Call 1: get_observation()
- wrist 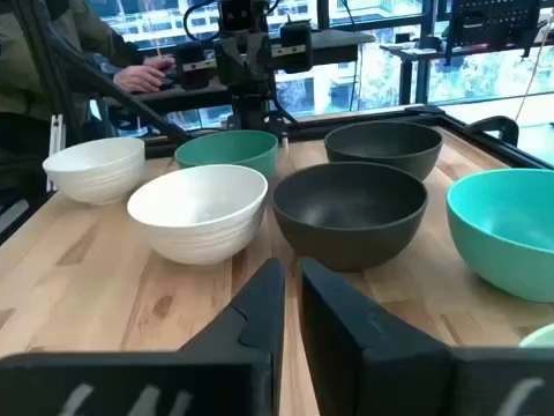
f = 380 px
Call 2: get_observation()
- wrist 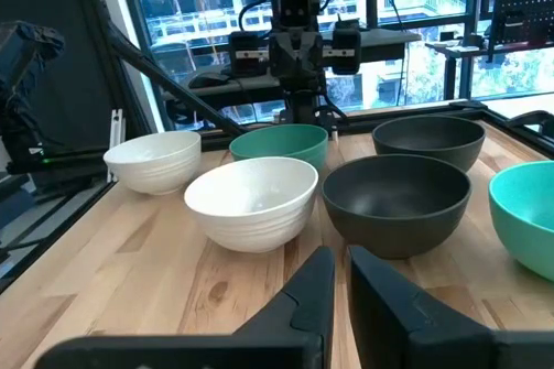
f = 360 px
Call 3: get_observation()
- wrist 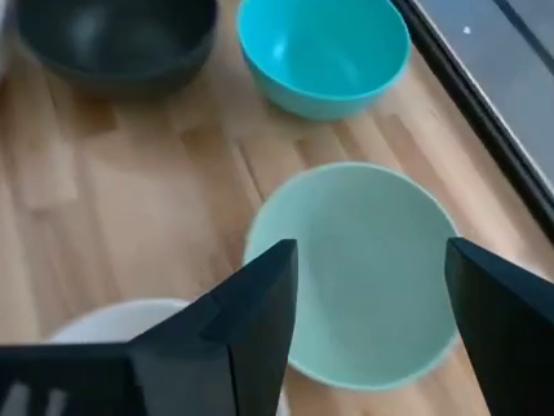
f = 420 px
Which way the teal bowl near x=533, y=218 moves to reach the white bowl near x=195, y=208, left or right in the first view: left.
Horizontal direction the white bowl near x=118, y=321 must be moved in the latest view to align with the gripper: right.
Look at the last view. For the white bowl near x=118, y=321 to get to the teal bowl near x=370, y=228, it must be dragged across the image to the right.
